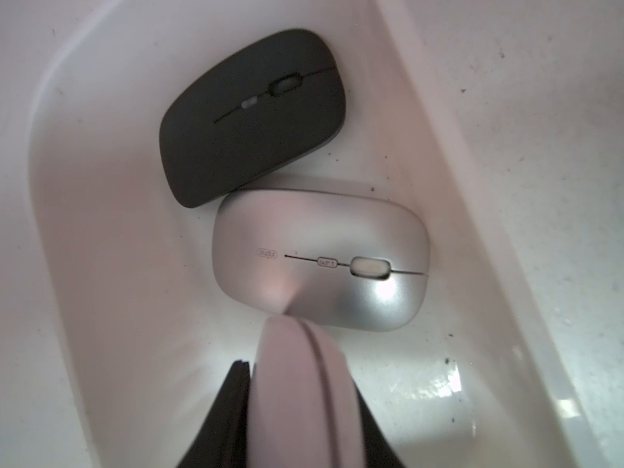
(1) For a loop over y counting up from 0 in top-left-origin pixel coordinates, which is reached first, the silver mouse near column 321, row 258 or the black mouse near column 251, row 117?
Solution: the black mouse
(2) If you cut the picture in two and binned the half with the part of the white storage box near column 57, row 169, which half, right or left, did you bin?
Solution: left
(3) Which border of the image, left or right, is farther from the white storage box near column 57, row 169?
Solution: right
